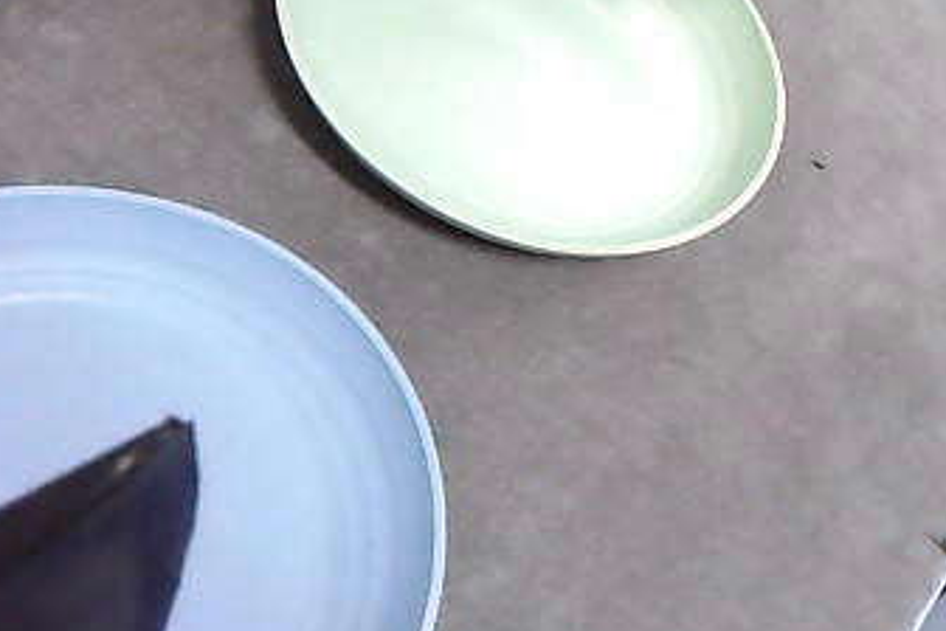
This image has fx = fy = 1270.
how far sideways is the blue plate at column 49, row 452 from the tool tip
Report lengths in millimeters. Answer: 157 millimeters to the left
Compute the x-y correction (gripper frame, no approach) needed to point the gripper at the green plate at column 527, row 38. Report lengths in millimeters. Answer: 40 millimeters to the left, 46 millimeters down
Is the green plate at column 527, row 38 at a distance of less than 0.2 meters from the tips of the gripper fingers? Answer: no
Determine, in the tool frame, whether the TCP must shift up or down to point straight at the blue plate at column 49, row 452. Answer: down
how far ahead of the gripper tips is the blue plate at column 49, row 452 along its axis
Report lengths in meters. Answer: 0.187 meters
